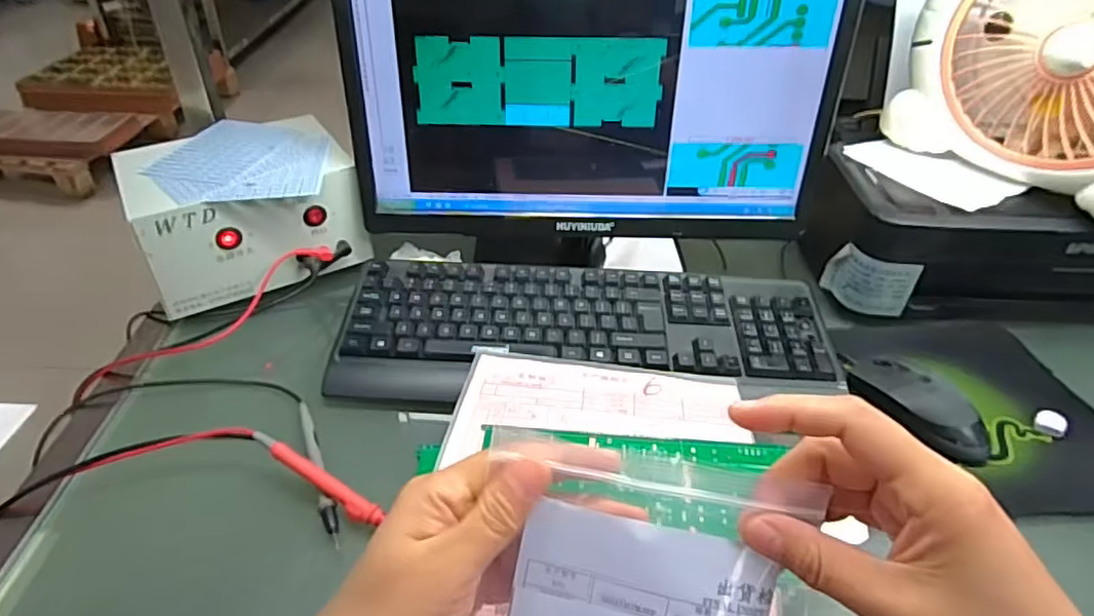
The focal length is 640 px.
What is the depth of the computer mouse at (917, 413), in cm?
52.0
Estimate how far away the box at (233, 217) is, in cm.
65.4
